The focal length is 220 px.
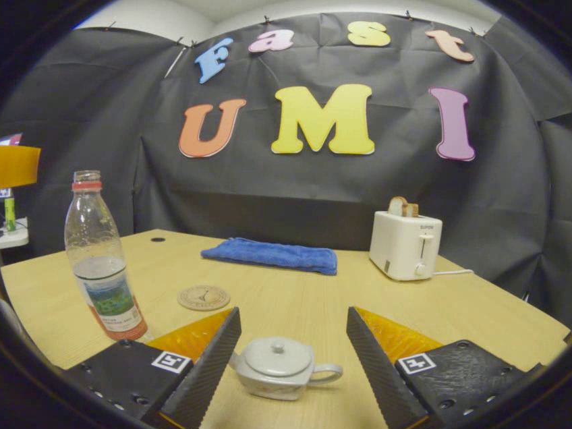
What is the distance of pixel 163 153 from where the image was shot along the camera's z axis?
1.026 metres

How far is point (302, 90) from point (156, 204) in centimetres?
97.1

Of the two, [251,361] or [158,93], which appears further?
[158,93]

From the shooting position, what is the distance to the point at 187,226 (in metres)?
1.001

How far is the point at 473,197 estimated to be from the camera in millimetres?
573

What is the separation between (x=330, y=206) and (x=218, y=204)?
1.552 feet

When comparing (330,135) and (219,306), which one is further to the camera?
(330,135)

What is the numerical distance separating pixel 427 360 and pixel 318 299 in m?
0.336

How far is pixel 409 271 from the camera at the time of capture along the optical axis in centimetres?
45.0

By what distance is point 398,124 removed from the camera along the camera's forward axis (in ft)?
2.133

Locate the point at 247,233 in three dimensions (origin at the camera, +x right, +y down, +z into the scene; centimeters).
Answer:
(-15.8, 8.6, 89.6)

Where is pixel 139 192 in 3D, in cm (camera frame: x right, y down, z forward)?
(-84.5, -16.4, 108.3)

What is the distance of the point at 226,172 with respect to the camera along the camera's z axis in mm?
914

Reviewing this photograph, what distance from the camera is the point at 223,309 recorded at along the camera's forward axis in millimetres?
315

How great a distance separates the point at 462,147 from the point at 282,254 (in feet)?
2.389

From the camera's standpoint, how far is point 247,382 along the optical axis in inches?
4.88

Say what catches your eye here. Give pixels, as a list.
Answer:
- light wooden table (471, 318)

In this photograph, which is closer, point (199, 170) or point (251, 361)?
point (251, 361)
